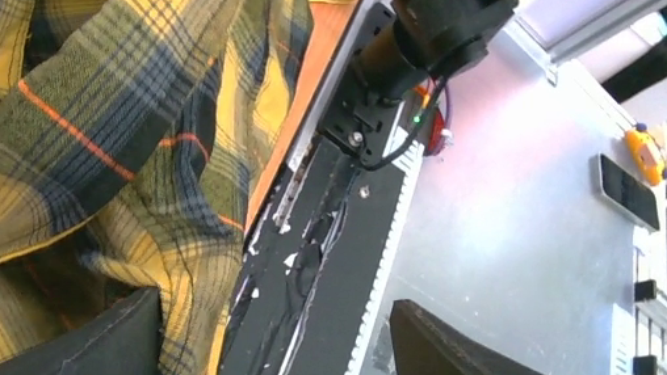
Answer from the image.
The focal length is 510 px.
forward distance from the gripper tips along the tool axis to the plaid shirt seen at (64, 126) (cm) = 3.3
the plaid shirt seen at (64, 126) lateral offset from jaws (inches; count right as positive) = -2.4
